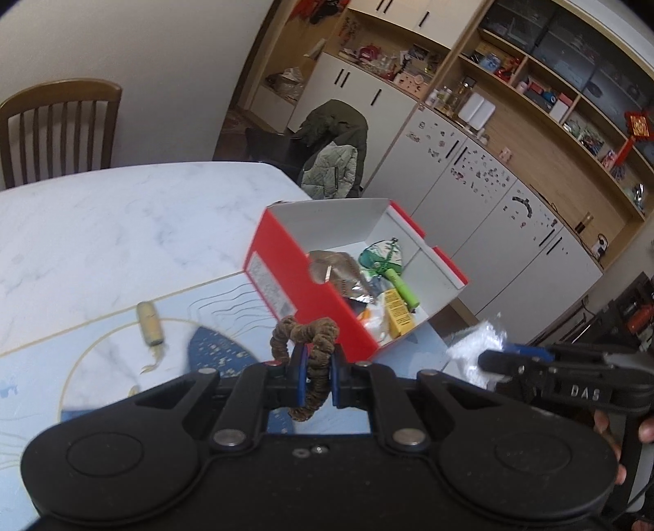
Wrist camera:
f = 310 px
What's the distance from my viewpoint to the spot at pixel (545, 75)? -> 120.8 cm
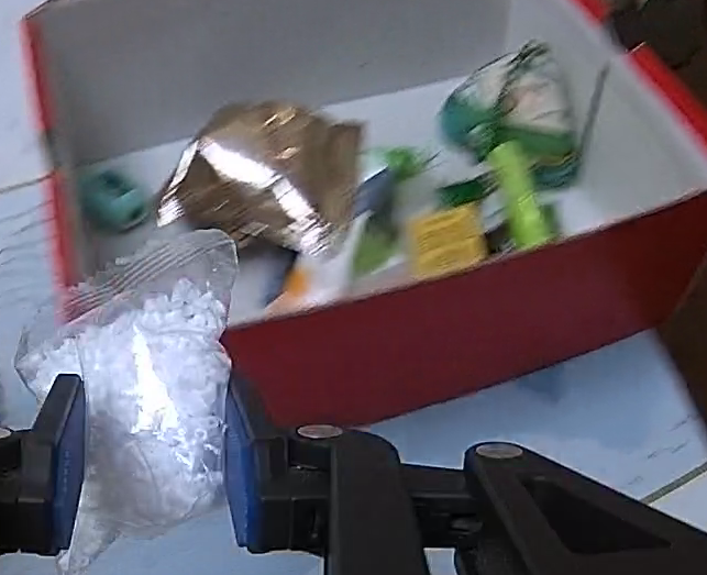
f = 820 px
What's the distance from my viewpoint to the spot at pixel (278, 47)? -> 43.7 cm
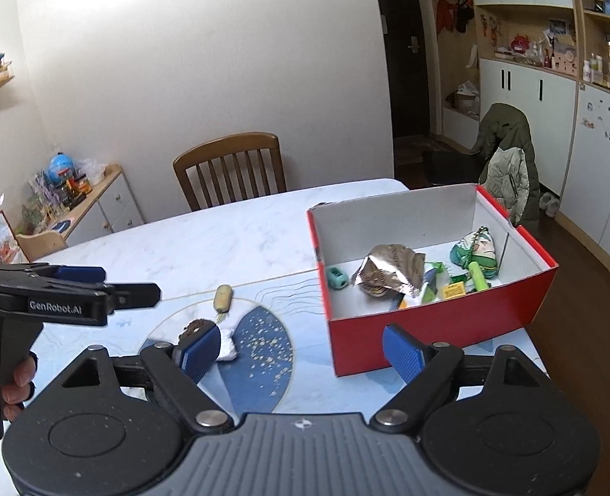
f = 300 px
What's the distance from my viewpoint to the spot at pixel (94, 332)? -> 44.4 cm
